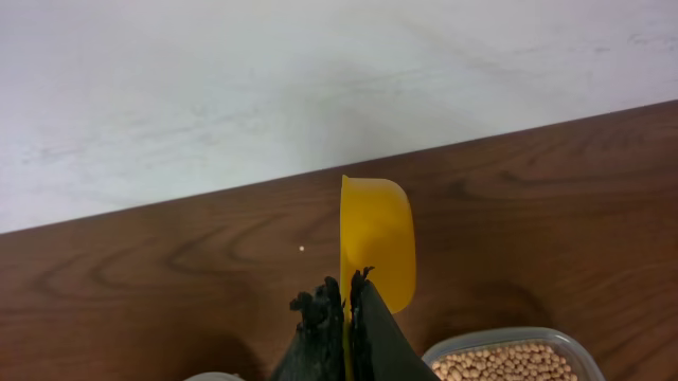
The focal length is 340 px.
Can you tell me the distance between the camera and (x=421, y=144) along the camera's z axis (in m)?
0.53

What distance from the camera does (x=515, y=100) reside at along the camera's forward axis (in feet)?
1.58

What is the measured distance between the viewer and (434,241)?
45.8cm

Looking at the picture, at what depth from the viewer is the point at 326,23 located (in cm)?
34.7

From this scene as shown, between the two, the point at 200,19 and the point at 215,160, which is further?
the point at 215,160

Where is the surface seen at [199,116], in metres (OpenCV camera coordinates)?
(-0.165, -0.087, 0.417)

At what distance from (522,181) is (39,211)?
28.40 inches

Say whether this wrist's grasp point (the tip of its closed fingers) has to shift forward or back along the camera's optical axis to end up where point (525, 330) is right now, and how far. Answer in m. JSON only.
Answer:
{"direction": "forward", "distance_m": 0.234}

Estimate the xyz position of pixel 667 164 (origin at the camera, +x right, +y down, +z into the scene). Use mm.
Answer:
(469, -34, 482)

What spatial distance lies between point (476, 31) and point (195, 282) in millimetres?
470

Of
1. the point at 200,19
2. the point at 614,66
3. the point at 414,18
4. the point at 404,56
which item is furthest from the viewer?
the point at 614,66

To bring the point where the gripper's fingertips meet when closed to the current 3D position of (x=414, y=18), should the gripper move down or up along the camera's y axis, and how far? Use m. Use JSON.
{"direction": "up", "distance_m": 0.212}

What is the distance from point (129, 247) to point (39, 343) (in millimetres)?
155

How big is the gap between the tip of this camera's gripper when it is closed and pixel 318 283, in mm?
364

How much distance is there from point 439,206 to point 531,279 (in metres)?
0.14

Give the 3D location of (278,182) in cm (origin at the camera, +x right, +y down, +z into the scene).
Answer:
(-9.0, -0.9, 53.9)

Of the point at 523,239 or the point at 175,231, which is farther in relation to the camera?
the point at 175,231

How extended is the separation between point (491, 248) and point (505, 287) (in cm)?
5.2

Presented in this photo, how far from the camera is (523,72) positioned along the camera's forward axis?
442 millimetres

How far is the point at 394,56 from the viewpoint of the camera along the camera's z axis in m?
0.39

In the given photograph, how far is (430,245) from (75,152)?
47.1 centimetres

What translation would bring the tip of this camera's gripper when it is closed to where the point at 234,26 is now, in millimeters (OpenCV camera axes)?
(-99, -193, 239)

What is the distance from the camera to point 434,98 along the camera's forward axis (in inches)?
18.02

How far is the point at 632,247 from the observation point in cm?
42.6

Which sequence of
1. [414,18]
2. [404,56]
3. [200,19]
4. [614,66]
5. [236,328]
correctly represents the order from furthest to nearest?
[614,66], [236,328], [404,56], [414,18], [200,19]

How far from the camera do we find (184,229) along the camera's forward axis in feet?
1.69
